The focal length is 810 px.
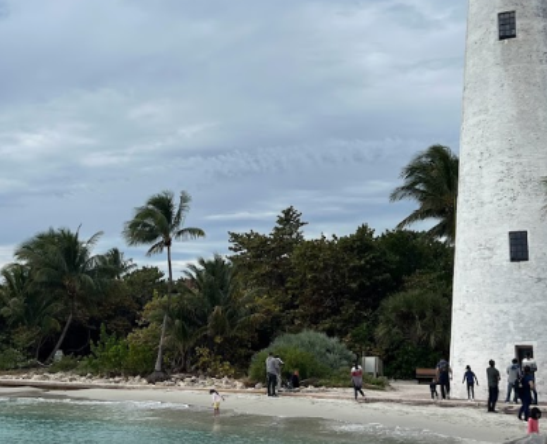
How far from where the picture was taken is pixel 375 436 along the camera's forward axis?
69.8ft

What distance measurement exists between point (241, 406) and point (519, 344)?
9.42m

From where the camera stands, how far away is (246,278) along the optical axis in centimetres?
4224

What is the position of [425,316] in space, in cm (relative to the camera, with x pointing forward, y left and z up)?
(3446, -618, -387)

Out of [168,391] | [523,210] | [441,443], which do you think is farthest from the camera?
[168,391]

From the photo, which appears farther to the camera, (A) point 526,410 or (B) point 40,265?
(B) point 40,265

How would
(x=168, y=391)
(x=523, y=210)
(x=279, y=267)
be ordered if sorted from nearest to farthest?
1. (x=523, y=210)
2. (x=168, y=391)
3. (x=279, y=267)

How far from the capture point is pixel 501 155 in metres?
24.3

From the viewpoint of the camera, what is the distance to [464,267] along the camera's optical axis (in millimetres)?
25061

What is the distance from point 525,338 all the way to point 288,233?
20.8 m

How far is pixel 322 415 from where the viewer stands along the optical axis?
2538cm

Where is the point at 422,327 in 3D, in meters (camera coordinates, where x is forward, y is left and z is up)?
(34.38, -6.04, -4.32)

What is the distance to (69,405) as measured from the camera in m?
31.5

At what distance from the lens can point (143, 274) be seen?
175ft

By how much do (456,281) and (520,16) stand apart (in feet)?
26.8

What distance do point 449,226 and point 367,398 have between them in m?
12.4

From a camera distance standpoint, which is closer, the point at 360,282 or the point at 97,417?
the point at 97,417

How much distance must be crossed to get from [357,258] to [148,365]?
11.8 m

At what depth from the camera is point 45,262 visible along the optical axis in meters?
45.8

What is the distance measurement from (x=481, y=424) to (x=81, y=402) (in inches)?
676

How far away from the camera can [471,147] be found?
24985mm

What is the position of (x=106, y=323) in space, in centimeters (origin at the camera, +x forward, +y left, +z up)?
(4865, 1012, -615)

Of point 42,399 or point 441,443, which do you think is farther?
point 42,399
